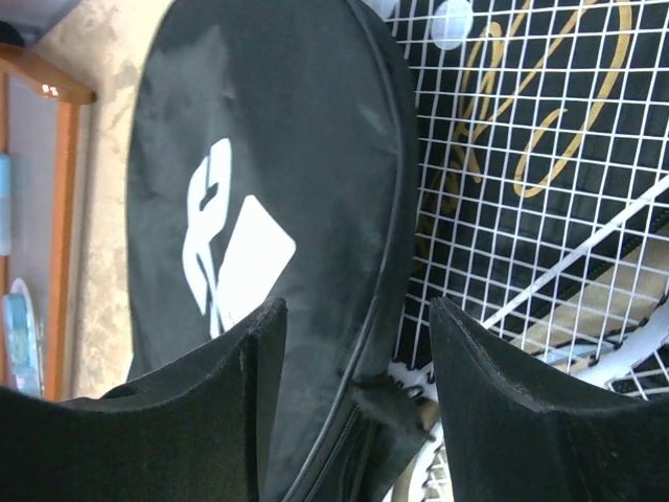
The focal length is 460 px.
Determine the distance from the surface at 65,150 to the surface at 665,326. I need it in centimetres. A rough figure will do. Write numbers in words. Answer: forty-five centimetres
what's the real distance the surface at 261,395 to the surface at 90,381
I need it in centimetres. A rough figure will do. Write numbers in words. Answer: forty-six centimetres
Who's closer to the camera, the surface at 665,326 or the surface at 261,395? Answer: the surface at 261,395
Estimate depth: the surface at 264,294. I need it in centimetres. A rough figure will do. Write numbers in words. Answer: twenty centimetres
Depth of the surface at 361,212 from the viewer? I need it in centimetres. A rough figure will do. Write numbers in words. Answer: sixteen centimetres
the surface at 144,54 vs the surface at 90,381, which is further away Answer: the surface at 90,381
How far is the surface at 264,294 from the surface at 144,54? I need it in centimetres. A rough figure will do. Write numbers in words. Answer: twenty-five centimetres
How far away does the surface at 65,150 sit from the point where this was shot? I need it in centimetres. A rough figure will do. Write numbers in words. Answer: forty-one centimetres
